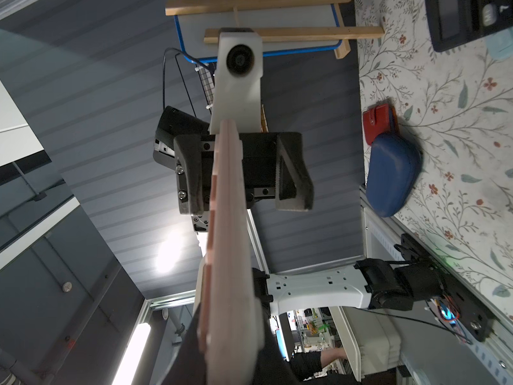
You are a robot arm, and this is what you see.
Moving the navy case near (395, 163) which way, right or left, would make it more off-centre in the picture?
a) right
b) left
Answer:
a) right
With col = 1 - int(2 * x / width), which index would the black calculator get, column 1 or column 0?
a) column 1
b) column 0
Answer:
b) column 0
